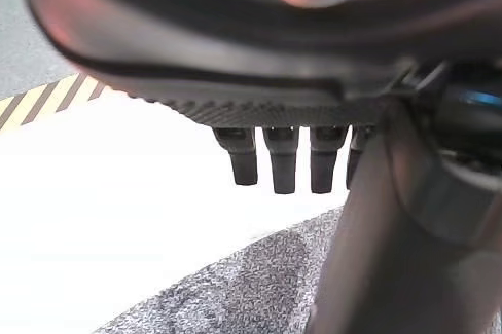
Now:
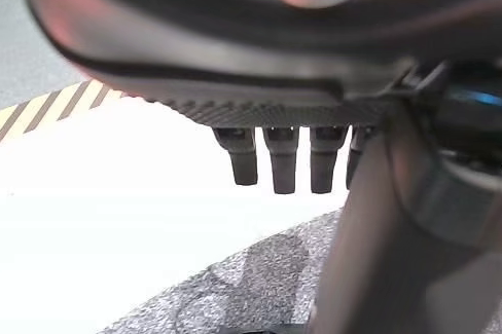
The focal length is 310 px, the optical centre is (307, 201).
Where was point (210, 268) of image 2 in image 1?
[182, 282]
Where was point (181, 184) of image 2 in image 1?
[151, 192]
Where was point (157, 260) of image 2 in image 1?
[125, 274]
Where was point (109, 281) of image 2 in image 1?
[72, 298]
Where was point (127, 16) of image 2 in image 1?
on the gripper
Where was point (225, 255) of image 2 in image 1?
[199, 267]
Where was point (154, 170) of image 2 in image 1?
[123, 177]
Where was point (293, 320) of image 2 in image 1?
out of view
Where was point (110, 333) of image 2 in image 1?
out of view
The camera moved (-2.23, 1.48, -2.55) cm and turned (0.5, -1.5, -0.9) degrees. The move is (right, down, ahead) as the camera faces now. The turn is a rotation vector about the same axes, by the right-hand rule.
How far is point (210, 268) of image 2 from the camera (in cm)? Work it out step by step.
Same point in image 1: (182, 282)
Lens distortion: small
Without the rotation = (182, 282) rotated by (-0.5, 1.5, 0.9) degrees = (190, 282)
Parallax in x = 190 - 210 = -20 px
Pixels from centre = 190 - 307 = -117 px
Depth = (focal length * move right - pixels from centre * move ahead) / parallax = (310 * (-2.23) - (-117) * (-2.55)) / (-20) = (-691.3 - 298.35) / (-20) = -989.65 / (-20) = 49.5 cm
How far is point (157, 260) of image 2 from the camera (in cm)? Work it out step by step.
Same point in image 1: (125, 274)
Lens distortion: small
Without the rotation = (125, 274) rotated by (-0.5, 1.5, 0.9) degrees = (134, 273)
Parallax in x = 134 - 157 = -23 px
Pixels from centre = 134 - 307 = -173 px
Depth = (focal length * move right - pixels from centre * move ahead) / parallax = (310 * (-2.23) - (-173) * (-2.55)) / (-23) = (-691.3 - 441.15) / (-23) = -1132.45 / (-23) = 49.2 cm
